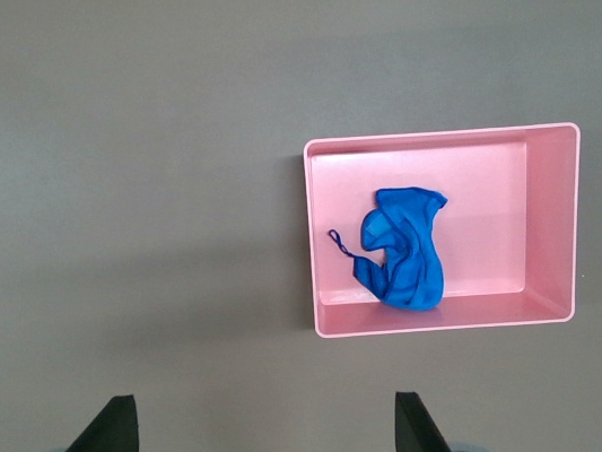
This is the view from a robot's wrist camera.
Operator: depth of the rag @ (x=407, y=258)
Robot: 59.6 centimetres
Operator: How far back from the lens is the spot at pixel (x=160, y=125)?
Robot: 60.7 centimetres
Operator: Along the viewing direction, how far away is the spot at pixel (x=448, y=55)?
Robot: 59.4 centimetres
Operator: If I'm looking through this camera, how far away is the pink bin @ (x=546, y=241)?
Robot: 57.9 centimetres
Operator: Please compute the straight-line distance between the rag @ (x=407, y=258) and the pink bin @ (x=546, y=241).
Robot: 18.2 centimetres
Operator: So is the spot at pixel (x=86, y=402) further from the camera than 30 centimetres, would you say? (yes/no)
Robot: yes
